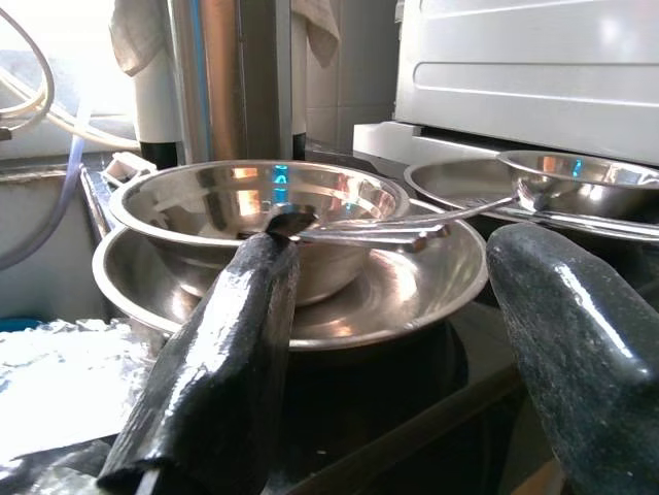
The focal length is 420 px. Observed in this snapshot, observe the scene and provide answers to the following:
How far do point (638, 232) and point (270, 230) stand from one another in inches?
8.49

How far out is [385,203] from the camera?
0.221 metres

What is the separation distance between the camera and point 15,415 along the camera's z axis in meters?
0.110

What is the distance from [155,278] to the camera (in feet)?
0.623

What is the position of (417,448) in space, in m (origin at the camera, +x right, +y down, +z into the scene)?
(0.031, 0.070, 0.139)

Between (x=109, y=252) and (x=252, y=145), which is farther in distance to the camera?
(x=252, y=145)

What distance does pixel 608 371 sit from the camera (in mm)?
58

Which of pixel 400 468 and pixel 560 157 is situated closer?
pixel 400 468

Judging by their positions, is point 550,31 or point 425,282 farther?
point 550,31

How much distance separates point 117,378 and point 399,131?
511 mm

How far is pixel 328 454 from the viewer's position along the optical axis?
0.126 meters

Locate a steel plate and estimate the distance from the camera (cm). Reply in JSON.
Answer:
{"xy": [412, 300], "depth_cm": 20.1}

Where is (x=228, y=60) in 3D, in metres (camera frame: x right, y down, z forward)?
(-0.085, -0.156, 0.342)

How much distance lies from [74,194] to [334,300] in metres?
0.415

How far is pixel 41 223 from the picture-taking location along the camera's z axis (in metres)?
0.470

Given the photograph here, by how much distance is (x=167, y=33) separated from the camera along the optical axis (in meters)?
0.372

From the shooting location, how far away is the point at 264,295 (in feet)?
0.225

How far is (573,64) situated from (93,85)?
0.539 metres
